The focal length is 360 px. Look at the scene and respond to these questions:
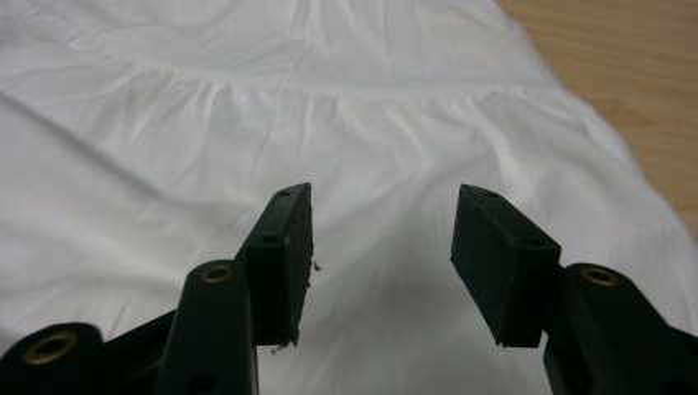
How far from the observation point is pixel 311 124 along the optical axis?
0.791 feet

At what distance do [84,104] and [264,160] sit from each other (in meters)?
0.147

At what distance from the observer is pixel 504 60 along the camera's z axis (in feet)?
0.888

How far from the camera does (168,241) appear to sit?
0.647ft

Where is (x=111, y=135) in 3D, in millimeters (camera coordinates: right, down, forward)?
(-159, -41, 239)

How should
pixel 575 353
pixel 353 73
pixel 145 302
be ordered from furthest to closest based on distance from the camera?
pixel 353 73, pixel 145 302, pixel 575 353

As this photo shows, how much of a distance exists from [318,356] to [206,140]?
0.152m

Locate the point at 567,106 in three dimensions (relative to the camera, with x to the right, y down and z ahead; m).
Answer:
(0.150, -0.062, 0.243)

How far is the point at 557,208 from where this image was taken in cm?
20.3

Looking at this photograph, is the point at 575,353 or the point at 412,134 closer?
the point at 575,353

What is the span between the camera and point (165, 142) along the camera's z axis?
23.4cm

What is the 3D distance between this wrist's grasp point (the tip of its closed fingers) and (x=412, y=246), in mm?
88

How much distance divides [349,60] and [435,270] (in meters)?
0.176

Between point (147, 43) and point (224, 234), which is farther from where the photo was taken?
point (147, 43)

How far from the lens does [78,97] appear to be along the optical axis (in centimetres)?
25.9

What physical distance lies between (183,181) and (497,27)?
27.0 cm

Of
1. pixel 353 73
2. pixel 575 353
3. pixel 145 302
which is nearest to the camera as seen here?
pixel 575 353

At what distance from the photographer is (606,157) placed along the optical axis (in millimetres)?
220

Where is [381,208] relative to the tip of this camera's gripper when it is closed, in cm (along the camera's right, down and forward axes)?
(1.0, 0.0, 9.5)

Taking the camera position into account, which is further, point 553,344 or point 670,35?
point 670,35

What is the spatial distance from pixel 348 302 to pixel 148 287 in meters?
0.103

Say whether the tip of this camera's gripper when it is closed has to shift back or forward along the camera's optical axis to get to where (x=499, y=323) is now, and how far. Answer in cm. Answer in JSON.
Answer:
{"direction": "back", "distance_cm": 3.5}

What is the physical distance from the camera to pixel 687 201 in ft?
0.662

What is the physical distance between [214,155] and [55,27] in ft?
0.736

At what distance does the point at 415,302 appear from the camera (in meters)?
0.178

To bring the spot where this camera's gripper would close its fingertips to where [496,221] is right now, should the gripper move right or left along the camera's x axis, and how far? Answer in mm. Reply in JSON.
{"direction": "right", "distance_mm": 24}

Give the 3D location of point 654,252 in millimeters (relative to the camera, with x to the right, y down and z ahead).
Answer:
(160, 29, 186)
